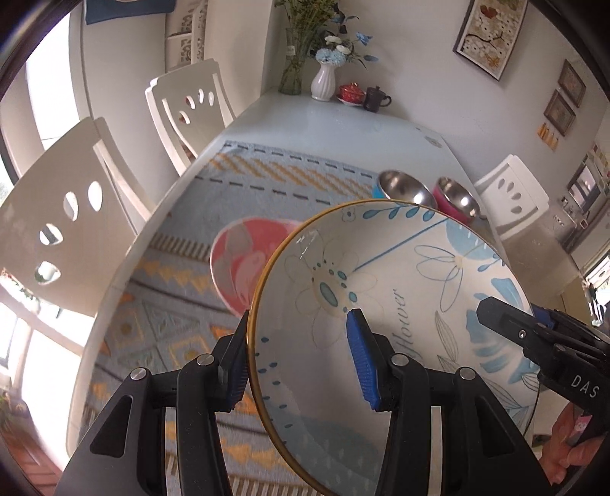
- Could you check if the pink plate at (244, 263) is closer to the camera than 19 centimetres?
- no
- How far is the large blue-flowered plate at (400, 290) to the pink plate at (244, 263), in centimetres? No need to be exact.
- 18 centimetres
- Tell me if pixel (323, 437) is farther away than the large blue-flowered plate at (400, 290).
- no
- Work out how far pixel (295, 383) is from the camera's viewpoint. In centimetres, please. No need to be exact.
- 10 centimetres
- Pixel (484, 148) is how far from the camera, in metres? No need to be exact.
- 0.83 metres
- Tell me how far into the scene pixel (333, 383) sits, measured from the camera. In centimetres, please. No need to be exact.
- 11 centimetres
